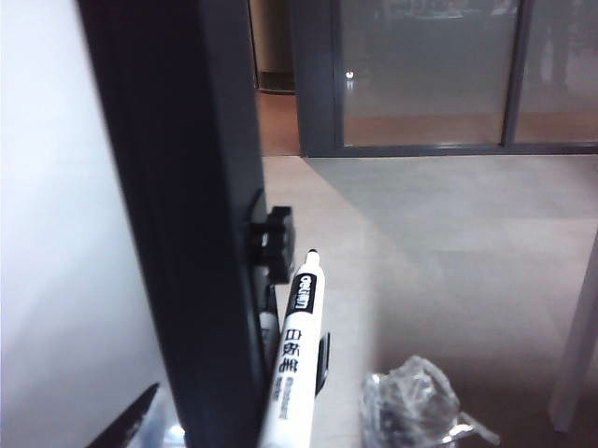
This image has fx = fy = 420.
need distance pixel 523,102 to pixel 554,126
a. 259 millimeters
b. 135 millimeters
a.
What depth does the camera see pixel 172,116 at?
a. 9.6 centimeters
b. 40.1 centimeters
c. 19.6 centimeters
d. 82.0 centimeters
a.
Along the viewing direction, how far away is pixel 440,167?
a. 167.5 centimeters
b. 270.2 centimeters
b.
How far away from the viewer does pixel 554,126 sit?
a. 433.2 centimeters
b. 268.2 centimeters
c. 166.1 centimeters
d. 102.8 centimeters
b.
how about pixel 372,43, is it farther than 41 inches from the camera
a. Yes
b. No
a.
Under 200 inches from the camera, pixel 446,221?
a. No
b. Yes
b.
